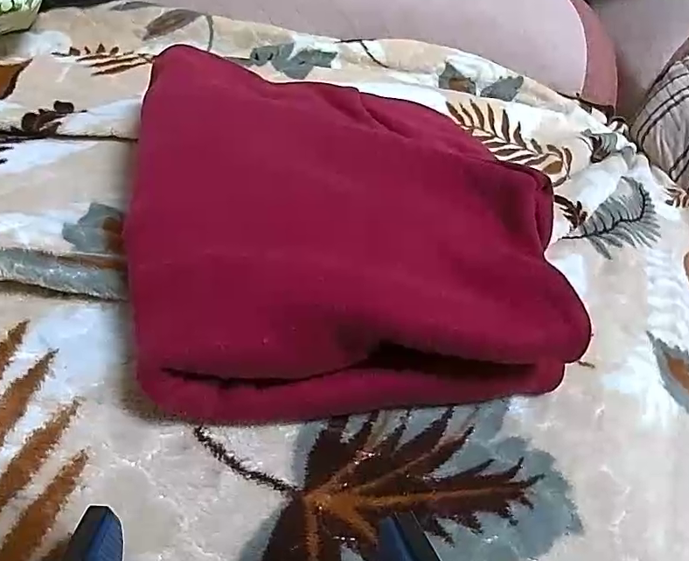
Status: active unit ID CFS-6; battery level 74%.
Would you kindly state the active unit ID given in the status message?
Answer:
The active unit ID is CFS-6.
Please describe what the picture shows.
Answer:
A folded dark red piece of fabric lies on a cream blanket decorated with brown and grey leaves, with two dark gripper tips visible at the bottom edge.
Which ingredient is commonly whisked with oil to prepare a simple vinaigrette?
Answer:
Vinegar
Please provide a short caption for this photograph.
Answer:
Folded fabric on a patterned blanket
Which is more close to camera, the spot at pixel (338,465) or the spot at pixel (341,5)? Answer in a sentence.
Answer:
The closer one is the spot at pixel (338,465).
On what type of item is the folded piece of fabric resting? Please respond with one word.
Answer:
Blanket
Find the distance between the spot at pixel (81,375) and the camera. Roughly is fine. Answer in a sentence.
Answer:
I'd say 17 centimetres.
